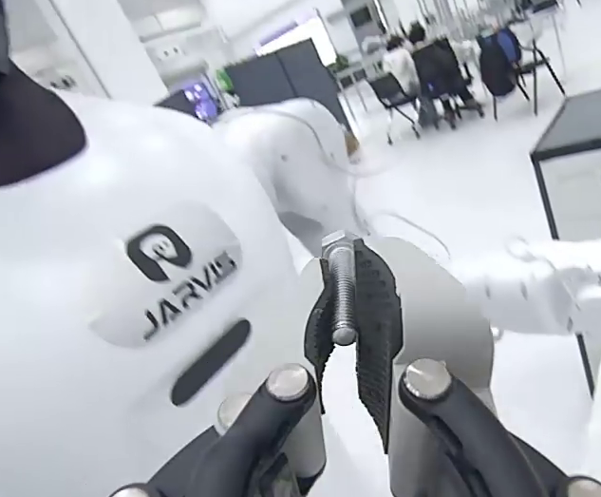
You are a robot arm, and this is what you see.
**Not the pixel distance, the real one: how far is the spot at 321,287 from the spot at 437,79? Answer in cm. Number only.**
423.4

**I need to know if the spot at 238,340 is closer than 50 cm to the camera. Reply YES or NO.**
YES

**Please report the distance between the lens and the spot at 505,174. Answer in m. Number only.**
3.123

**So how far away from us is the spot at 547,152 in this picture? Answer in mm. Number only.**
835

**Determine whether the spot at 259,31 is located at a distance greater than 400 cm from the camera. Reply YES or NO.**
YES

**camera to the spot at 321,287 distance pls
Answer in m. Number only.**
0.118

